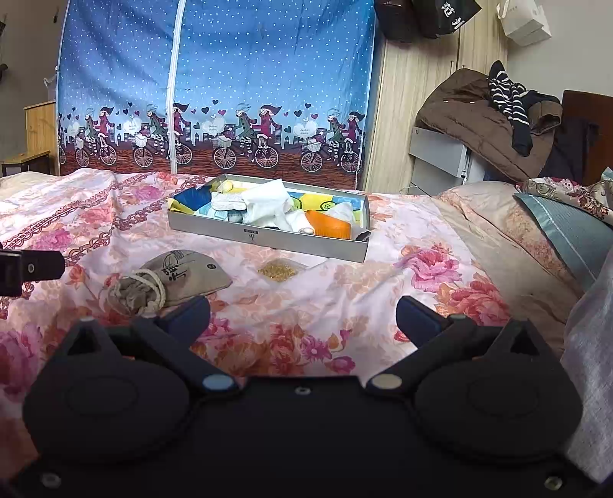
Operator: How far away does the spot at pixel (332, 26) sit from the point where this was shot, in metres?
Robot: 0.902 m
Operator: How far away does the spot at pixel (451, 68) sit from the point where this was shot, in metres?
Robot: 1.024 m
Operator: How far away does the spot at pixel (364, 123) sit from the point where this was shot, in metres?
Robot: 1.099 m
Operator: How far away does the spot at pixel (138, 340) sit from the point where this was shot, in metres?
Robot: 0.075 m
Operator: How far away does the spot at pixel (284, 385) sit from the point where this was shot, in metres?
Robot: 0.062 m
